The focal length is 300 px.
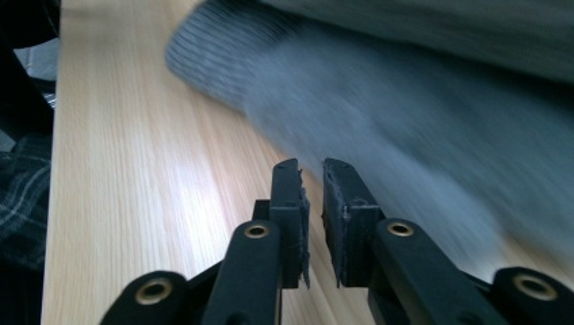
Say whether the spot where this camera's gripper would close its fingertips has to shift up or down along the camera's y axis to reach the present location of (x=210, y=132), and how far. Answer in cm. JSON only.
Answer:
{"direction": "up", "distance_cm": 2.3}

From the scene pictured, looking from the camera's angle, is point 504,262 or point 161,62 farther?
point 161,62

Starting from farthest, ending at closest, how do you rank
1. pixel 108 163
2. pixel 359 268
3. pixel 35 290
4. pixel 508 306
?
pixel 35 290, pixel 108 163, pixel 359 268, pixel 508 306

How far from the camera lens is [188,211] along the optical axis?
13.4cm

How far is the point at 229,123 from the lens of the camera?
0.162 m

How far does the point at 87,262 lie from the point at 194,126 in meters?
0.080

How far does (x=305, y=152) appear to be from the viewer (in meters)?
0.134

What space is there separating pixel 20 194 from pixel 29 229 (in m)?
0.029

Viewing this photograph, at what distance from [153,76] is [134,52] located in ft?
0.109

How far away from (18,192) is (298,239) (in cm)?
24.4

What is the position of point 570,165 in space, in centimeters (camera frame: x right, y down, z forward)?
(12.1, 0.2, 12.5)

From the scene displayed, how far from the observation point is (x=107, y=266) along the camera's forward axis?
0.125 meters

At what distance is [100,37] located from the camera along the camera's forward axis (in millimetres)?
215

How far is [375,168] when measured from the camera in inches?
4.60

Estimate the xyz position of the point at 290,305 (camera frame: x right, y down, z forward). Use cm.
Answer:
(0.1, 5.4, 11.0)

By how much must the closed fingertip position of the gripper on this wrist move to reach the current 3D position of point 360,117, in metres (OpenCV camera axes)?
(0.025, -0.027, 0.023)

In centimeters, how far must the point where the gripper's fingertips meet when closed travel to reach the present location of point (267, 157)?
4.1

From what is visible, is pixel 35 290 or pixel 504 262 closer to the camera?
pixel 504 262

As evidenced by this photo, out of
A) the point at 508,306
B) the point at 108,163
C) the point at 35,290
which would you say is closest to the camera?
the point at 508,306

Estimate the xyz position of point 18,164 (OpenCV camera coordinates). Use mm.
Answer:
(-211, 2, 230)

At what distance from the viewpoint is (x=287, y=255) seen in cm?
7.4

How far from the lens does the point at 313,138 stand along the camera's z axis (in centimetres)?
13.3

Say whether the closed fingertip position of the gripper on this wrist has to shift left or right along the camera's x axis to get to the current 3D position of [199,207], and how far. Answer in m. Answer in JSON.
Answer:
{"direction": "left", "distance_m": 0.048}

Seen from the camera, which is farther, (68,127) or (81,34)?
(81,34)

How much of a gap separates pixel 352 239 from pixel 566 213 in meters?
0.104

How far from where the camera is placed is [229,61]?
0.533 feet

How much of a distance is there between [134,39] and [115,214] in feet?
0.442
